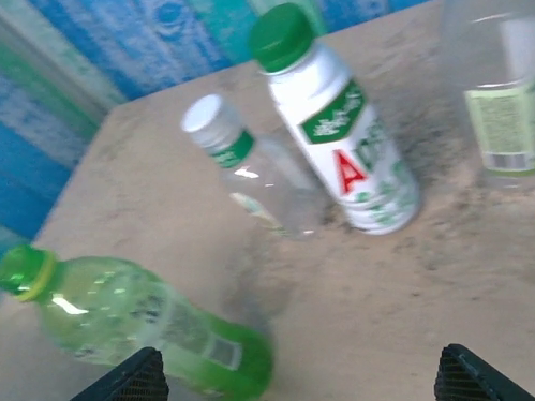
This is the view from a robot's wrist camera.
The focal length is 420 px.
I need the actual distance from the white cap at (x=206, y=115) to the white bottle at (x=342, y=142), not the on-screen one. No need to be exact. My estimate is 4 in.
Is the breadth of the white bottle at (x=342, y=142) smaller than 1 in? Nope.
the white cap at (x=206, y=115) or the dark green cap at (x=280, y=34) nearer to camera the dark green cap
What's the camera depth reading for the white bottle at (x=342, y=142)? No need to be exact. The white bottle at (x=342, y=142) sits about 11 in away.
